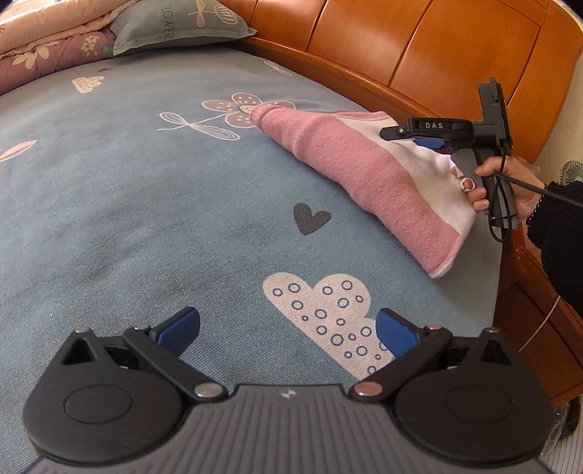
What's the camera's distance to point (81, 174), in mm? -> 212 mm
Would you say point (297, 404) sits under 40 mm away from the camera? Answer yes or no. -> no
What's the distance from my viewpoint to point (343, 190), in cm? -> 30.1 cm
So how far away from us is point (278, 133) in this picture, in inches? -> 11.8 in
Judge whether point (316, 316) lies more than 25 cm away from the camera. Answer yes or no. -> no
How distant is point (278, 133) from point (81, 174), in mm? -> 226 mm
